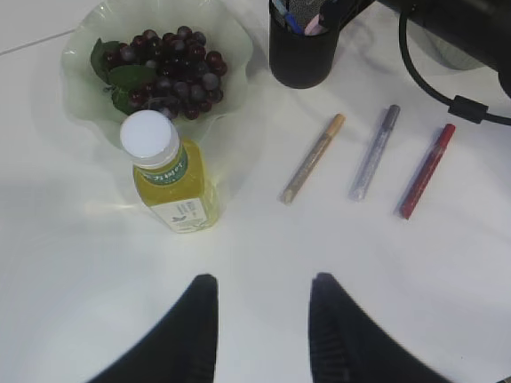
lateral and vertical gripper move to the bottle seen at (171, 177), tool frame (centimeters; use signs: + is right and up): -7, -4
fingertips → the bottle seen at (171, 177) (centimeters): 24
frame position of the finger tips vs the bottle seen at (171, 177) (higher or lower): lower
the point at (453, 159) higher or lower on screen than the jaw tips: higher
